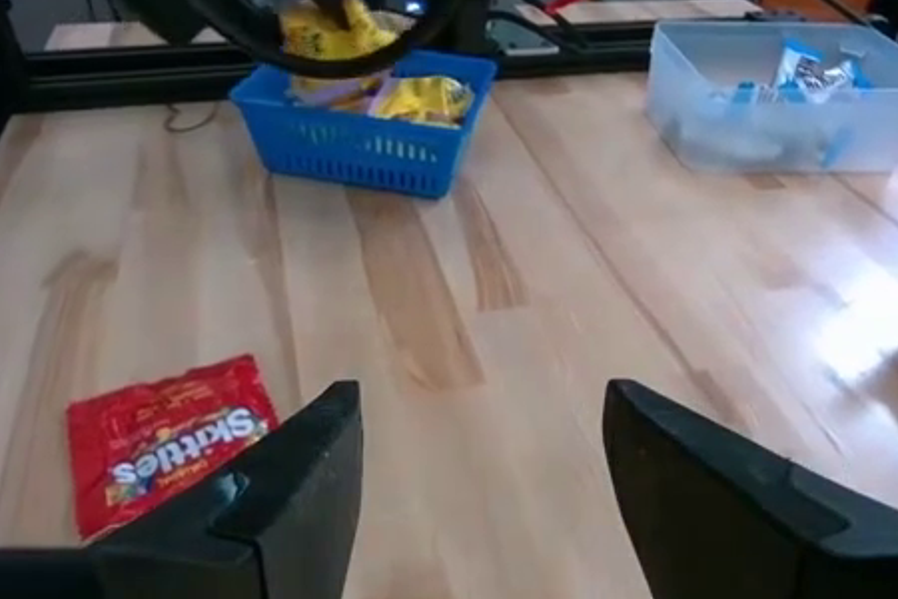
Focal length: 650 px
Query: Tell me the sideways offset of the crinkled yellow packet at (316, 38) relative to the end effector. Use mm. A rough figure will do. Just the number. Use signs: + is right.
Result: -80
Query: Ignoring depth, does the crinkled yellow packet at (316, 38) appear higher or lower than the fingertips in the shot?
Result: higher
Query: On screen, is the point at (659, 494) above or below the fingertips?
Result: below
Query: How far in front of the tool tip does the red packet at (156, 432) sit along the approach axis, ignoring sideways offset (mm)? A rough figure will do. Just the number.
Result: 142
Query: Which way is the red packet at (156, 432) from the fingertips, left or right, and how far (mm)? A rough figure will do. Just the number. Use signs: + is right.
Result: -131
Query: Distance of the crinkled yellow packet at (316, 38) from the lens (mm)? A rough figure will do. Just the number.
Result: 361
